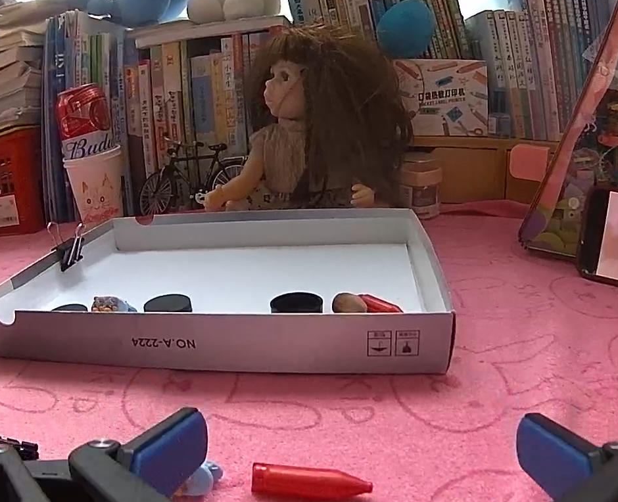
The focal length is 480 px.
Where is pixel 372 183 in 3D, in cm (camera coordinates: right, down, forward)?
(6.3, -6.9, 49.2)

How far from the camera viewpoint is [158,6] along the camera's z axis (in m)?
0.624

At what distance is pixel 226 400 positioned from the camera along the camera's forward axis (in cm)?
23.3

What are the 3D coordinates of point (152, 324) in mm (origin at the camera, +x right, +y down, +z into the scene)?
(-83, 38, 250)

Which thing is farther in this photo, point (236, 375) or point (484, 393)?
point (236, 375)

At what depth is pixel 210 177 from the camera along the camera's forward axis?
630 mm

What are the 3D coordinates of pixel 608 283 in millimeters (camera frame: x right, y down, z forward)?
(242, 22, 345)

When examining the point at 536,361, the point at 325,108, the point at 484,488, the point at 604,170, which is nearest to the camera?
the point at 484,488

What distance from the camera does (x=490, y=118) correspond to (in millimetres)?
564

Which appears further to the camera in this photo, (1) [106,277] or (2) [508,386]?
(1) [106,277]

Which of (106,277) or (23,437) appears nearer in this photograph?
(23,437)

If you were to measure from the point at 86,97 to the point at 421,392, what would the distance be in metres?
0.515

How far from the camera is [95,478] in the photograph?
72mm

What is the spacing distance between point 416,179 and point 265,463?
1.362 ft

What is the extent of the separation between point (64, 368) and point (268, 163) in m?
0.342

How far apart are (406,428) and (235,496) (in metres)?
0.082

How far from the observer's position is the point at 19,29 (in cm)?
54.9

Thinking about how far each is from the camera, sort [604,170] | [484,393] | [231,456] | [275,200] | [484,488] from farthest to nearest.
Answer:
[275,200]
[604,170]
[484,393]
[231,456]
[484,488]

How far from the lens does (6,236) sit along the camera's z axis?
0.624m

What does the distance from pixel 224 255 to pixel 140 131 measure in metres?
0.300

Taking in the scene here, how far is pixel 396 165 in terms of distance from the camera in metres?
0.511

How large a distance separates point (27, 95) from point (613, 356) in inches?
28.25

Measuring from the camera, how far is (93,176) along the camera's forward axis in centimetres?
55.8
